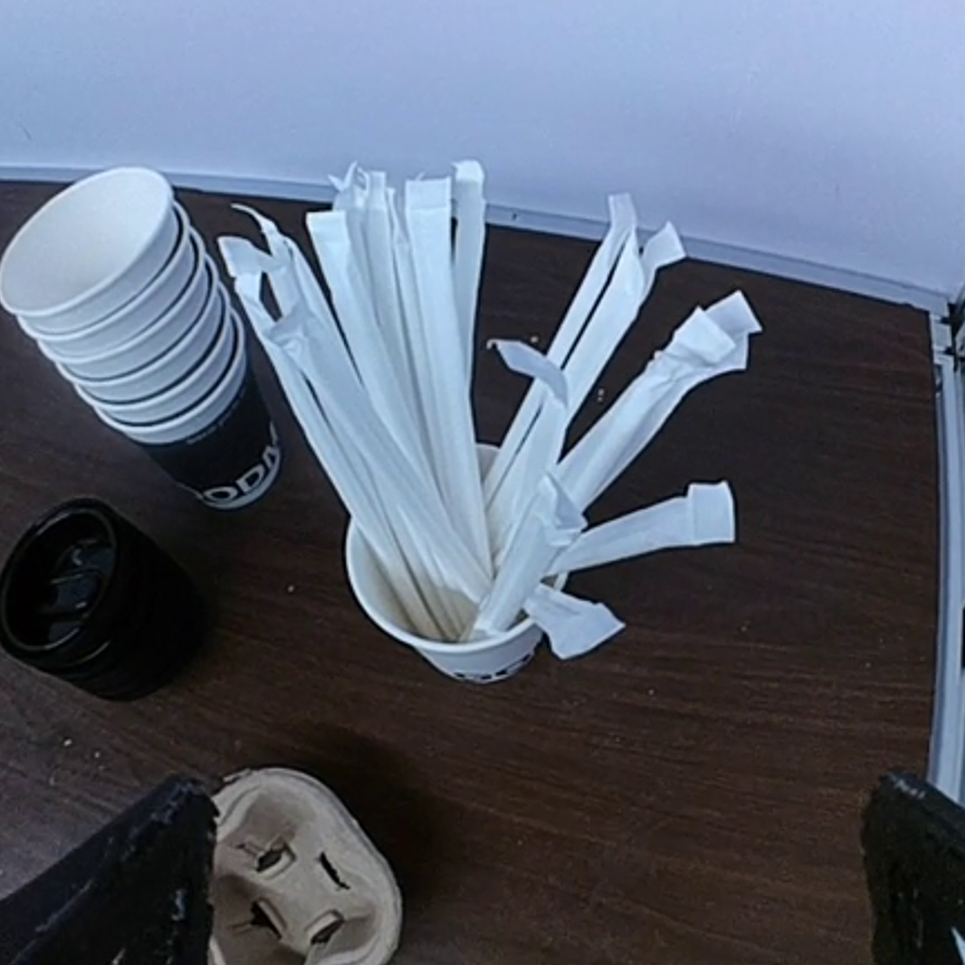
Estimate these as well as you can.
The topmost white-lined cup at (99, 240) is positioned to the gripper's left.
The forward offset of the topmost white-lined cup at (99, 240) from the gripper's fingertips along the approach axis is 9.5 in.
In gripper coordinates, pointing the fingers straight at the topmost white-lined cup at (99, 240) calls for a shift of 7.7 in to the left and 1.8 in up.
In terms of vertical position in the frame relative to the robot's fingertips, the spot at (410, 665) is further up.
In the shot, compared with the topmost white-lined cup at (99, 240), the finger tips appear lower.
